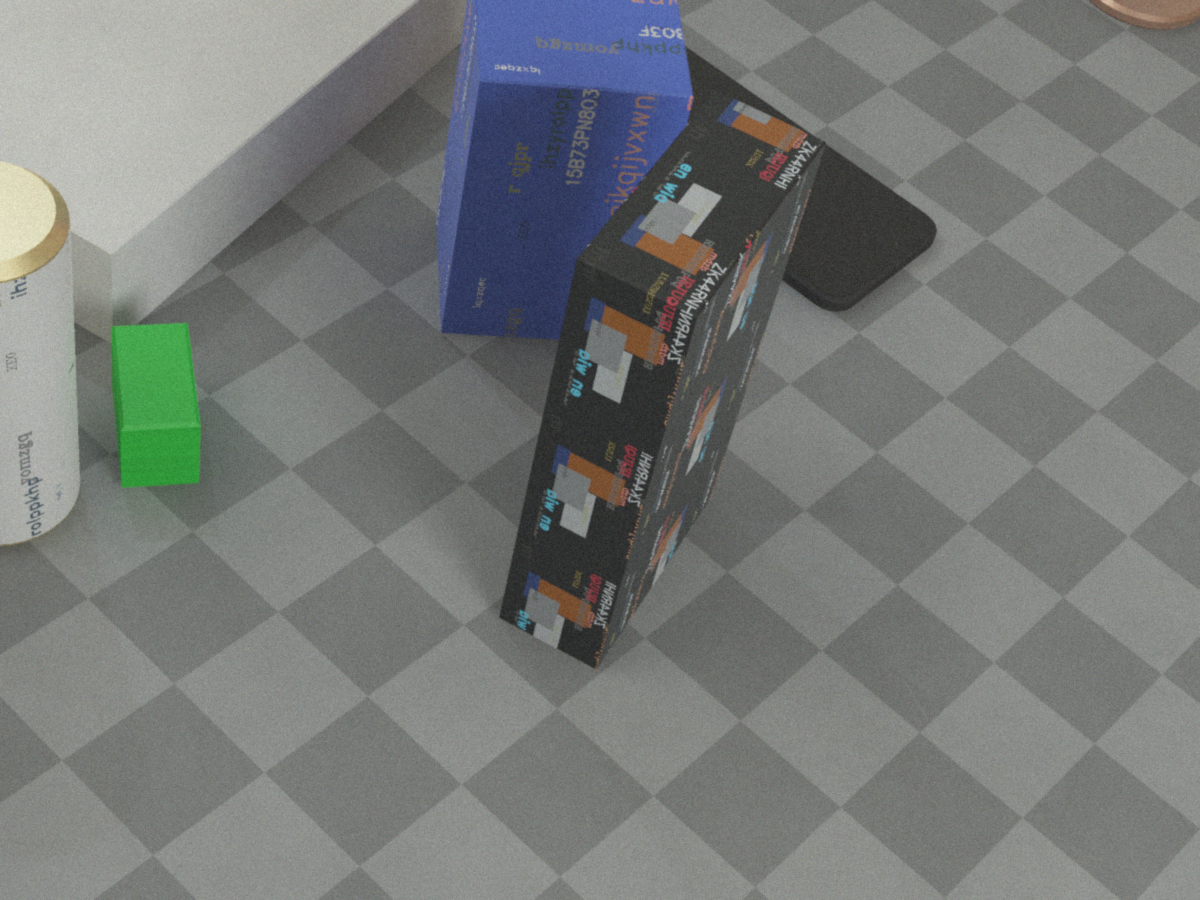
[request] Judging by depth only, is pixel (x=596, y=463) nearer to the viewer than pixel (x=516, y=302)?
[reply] Yes
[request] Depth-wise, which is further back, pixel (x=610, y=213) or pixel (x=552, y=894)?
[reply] Pixel (x=610, y=213) is the more distant one.
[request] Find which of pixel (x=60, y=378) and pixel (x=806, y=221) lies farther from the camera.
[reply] Pixel (x=806, y=221) is more distant.
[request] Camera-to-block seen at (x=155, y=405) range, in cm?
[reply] I'd estimate 71.7 cm.
